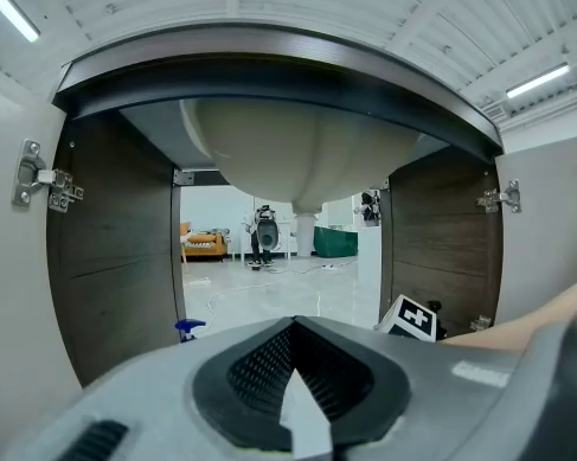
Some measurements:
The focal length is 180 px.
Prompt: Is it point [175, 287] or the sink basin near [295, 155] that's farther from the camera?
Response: I think point [175, 287].

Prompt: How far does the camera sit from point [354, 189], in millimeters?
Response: 367 mm or so.

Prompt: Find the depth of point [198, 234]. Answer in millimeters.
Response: Its depth is about 3261 mm.

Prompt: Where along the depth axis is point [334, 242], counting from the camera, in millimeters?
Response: Maybe 3609 mm.

